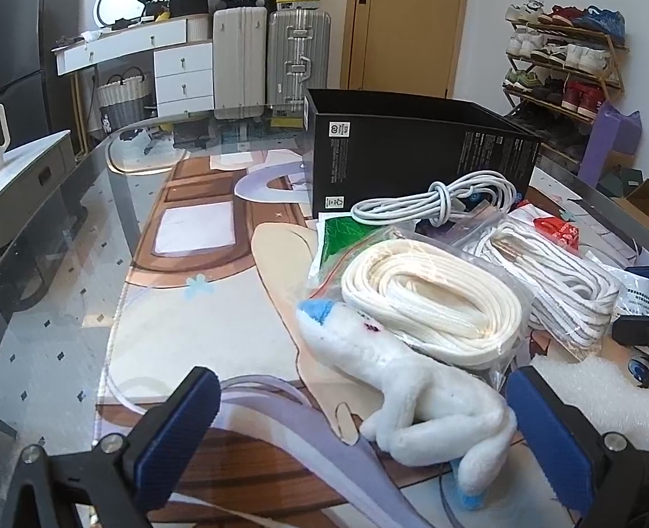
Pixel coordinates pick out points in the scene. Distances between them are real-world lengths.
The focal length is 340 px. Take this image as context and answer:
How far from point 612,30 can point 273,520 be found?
1.77m

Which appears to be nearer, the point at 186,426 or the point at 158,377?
the point at 186,426

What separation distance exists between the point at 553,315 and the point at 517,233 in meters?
0.07

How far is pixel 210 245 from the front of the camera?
21.0cm

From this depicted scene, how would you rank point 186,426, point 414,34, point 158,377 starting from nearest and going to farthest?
1. point 186,426
2. point 158,377
3. point 414,34

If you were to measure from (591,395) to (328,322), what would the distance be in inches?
4.35

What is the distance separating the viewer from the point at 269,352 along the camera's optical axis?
14.5 cm

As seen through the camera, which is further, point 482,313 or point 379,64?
point 379,64

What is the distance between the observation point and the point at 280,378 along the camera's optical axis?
0.14 meters

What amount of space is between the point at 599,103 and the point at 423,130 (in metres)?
1.50

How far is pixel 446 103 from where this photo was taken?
0.30 m

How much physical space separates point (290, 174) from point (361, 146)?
0.11 meters

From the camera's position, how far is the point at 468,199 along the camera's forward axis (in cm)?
22.1

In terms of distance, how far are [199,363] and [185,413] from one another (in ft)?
0.19

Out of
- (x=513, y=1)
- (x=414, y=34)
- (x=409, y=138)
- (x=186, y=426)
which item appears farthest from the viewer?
(x=414, y=34)

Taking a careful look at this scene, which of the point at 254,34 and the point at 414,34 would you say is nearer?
the point at 254,34

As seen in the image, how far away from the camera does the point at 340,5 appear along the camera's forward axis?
1.84 metres

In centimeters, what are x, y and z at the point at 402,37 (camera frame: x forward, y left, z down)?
(206.2, -52.3, -166.5)

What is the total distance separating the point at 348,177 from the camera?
22.1cm

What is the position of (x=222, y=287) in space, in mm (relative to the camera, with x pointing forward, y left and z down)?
(178, 55, 12)

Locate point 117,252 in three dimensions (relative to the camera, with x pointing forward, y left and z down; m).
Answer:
(0.205, 0.144, -0.009)

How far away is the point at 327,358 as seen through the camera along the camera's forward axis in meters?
0.12

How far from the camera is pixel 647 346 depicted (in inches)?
4.96
